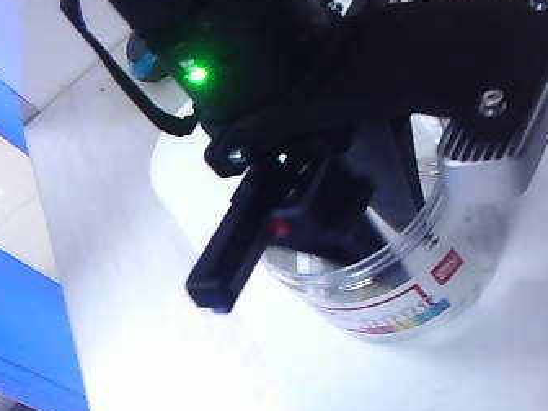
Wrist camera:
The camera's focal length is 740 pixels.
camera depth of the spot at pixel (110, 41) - 691mm
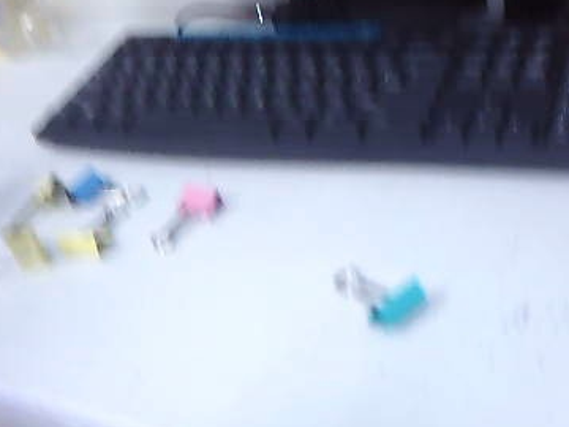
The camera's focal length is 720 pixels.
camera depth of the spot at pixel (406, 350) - 312mm
